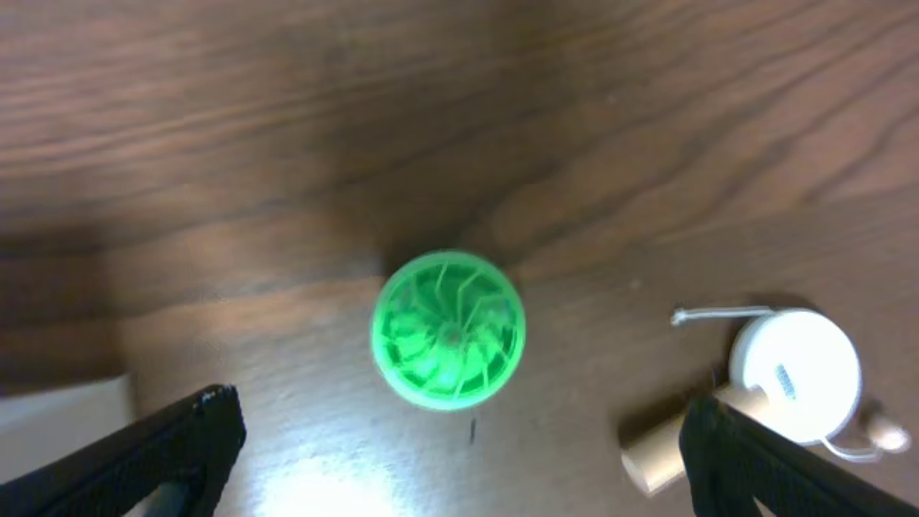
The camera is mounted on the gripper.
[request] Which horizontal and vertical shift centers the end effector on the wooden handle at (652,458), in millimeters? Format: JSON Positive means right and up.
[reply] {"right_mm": 71, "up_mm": -66}
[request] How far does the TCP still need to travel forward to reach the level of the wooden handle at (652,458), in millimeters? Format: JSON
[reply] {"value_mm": 51}
